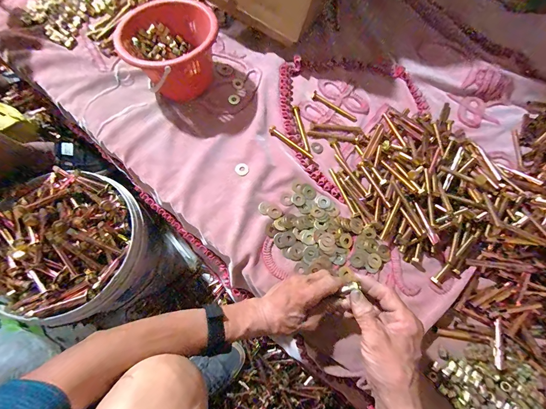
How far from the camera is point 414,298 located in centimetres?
45.4

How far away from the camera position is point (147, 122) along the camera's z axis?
0.533 m

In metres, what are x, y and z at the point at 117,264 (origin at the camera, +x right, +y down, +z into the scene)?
(-0.308, 0.118, 0.536)

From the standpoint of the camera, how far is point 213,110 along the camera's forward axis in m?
0.553

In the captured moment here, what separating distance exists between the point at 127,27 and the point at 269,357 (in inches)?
30.68

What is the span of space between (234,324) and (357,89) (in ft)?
1.725

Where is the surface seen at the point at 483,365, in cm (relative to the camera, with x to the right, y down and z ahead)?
(32.7, 25.1, 42.3)

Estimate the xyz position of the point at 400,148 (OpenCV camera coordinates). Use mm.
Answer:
(241, -106, 512)

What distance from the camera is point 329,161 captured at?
53.1 centimetres

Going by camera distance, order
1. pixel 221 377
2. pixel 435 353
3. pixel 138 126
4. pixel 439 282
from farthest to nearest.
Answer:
pixel 221 377
pixel 138 126
pixel 439 282
pixel 435 353

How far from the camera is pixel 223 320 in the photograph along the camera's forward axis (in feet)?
1.218

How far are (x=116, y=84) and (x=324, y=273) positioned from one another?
54.8 cm

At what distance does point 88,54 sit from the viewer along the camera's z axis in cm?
57.6

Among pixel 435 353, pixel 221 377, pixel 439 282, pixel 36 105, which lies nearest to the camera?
pixel 435 353

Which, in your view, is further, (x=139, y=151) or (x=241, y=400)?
(x=241, y=400)

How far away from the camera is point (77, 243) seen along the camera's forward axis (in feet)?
1.694

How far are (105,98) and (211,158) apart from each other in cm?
25.5

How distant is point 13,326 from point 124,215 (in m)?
0.319

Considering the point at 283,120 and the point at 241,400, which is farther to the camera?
the point at 241,400

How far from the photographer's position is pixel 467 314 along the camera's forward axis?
1.491 feet

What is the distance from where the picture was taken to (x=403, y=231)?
0.467m

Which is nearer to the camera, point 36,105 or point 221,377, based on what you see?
point 221,377

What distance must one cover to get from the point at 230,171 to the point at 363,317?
0.325m
